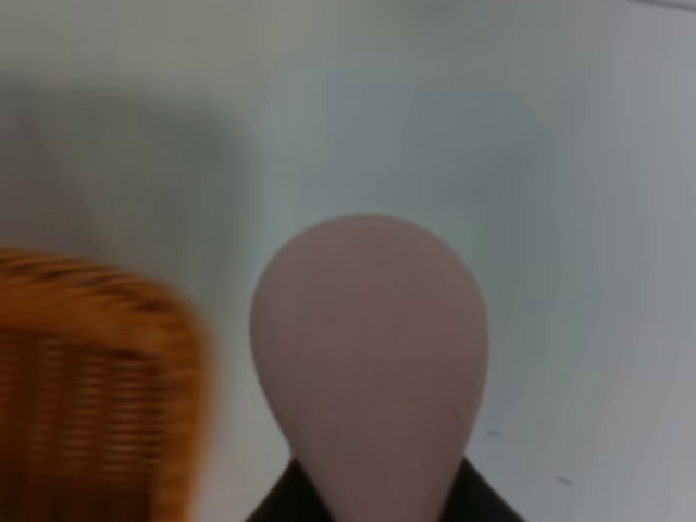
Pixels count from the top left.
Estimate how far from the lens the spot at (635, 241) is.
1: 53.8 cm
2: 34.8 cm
2
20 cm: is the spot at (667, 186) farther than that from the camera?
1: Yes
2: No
1
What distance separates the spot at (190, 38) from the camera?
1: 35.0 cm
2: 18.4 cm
1
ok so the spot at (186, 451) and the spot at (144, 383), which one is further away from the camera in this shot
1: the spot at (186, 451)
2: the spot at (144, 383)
2
